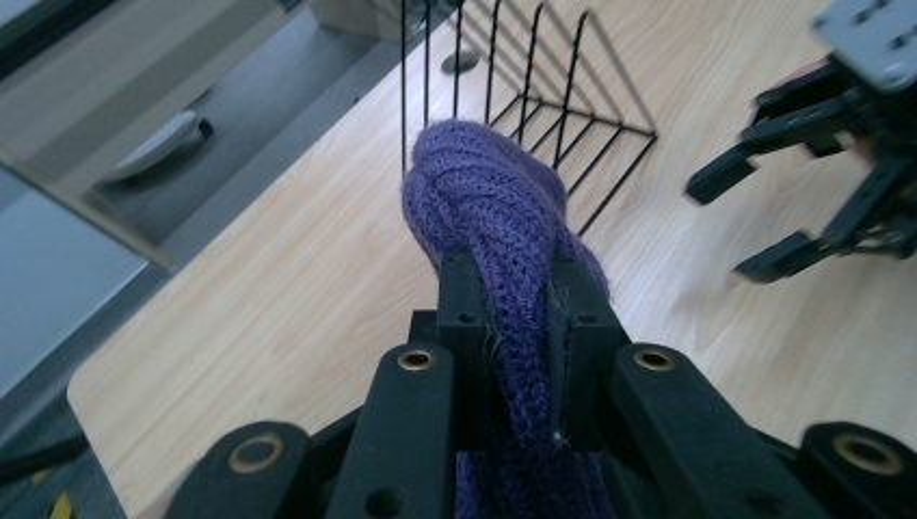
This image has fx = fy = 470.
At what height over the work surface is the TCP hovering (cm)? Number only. 23.6
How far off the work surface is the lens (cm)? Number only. 33.3
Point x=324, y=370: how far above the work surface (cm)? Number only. 0.0
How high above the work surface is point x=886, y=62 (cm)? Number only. 16.2
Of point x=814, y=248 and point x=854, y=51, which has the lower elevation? point x=814, y=248
